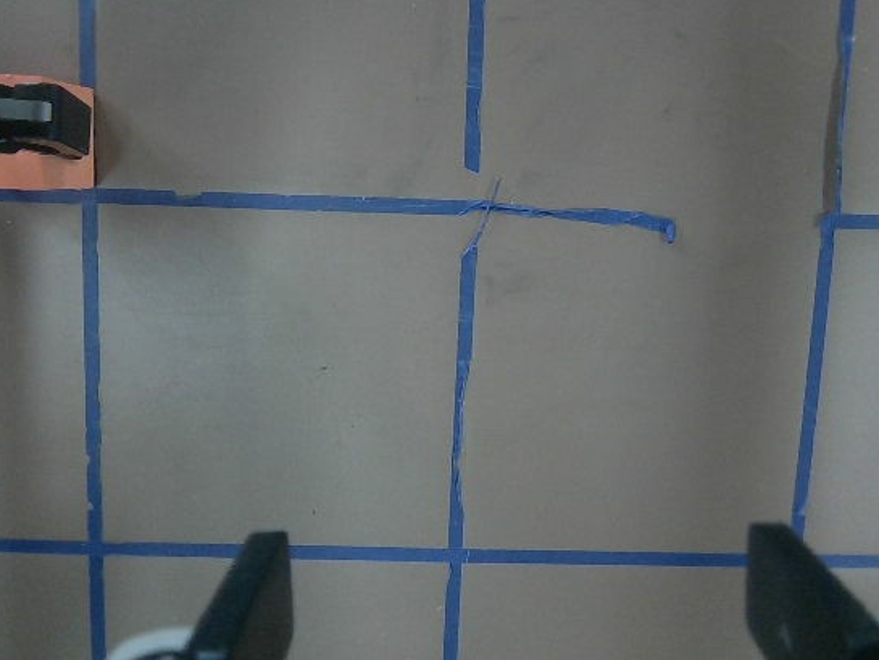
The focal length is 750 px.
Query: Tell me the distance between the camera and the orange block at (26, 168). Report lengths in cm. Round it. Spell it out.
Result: Forty-five centimetres.
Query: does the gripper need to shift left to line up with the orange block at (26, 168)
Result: Yes.
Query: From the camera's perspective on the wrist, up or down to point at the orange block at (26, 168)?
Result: Up.
